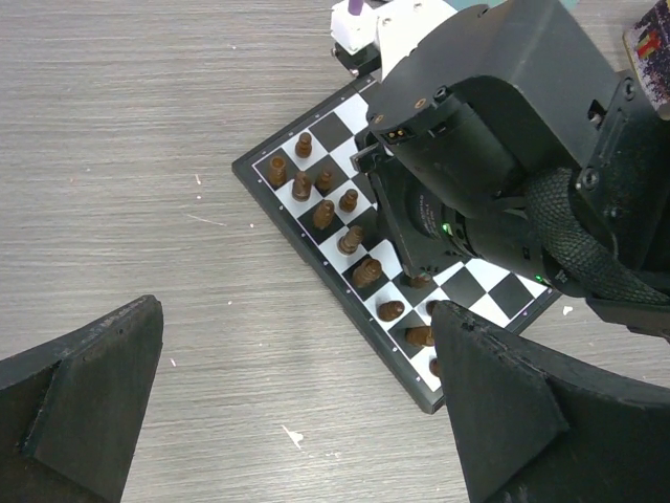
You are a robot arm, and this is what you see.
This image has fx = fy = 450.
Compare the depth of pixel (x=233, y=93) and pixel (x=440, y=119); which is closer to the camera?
pixel (x=440, y=119)

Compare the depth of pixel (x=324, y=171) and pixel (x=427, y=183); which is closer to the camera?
pixel (x=427, y=183)

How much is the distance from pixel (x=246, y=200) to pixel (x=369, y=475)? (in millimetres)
263

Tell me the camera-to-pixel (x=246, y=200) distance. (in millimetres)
417

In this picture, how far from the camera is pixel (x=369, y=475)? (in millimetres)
382

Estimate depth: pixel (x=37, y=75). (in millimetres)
412

